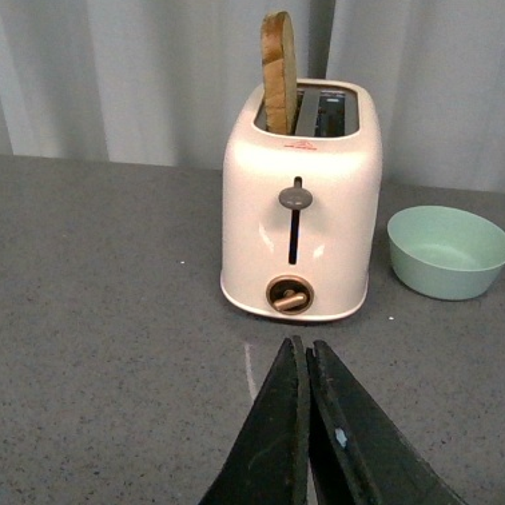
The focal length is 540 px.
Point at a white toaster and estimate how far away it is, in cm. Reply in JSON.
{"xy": [299, 205], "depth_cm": 36.8}
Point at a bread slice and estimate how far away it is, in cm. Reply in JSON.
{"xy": [275, 31], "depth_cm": 43.1}
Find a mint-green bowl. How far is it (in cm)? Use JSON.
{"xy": [448, 251], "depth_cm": 57.8}
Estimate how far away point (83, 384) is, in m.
0.413
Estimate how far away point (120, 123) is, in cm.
74.5
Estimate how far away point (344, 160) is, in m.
0.395
